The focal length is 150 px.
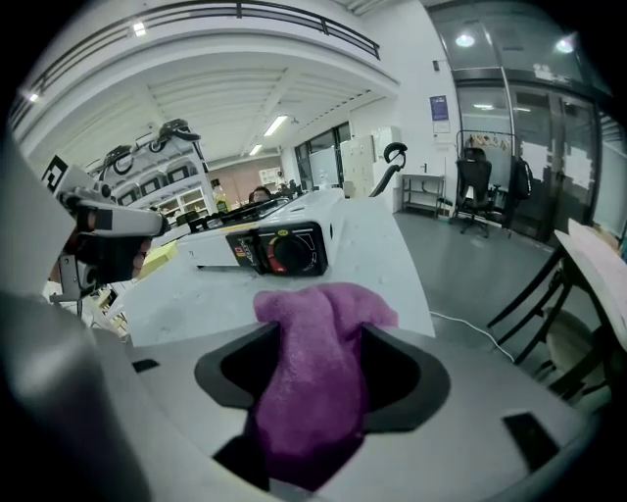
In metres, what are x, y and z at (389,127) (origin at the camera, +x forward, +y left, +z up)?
(2.058, -1.299, 2.258)

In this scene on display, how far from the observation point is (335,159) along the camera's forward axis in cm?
417.2

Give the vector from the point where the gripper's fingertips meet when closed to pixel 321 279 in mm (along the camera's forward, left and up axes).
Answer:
(73, -12, 19)

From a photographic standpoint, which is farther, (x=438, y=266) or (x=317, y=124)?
(x=317, y=124)

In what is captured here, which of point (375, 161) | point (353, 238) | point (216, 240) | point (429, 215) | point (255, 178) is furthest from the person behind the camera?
point (255, 178)

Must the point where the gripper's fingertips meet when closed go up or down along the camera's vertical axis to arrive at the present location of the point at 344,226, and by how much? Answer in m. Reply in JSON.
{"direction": "up", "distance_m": 0.112}

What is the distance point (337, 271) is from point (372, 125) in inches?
149.85

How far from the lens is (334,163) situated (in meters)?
4.28

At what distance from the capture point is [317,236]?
6.34 inches

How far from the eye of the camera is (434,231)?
70.40 inches

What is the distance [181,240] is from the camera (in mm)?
249

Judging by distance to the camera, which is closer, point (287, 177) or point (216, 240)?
point (216, 240)

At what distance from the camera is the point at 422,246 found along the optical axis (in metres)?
1.54

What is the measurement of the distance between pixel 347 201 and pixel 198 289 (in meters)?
0.59

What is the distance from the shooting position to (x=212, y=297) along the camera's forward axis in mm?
185

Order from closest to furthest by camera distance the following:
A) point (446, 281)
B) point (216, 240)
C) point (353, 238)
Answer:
point (216, 240)
point (353, 238)
point (446, 281)

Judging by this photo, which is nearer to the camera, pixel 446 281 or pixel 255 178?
pixel 446 281

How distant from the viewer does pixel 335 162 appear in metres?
4.23

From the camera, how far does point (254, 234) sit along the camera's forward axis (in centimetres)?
17.9

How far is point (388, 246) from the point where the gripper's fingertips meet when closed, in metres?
0.18

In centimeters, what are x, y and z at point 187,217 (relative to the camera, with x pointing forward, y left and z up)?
(153.6, 169.3, 45.9)

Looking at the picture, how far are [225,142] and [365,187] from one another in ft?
14.08

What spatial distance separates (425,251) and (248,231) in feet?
5.96

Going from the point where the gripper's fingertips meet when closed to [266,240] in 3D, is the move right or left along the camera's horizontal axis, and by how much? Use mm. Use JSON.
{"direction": "left", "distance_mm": 56}

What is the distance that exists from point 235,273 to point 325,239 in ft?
0.57

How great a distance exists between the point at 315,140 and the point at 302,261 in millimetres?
5877

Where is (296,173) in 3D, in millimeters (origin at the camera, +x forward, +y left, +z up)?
(5179, 808, 3004)
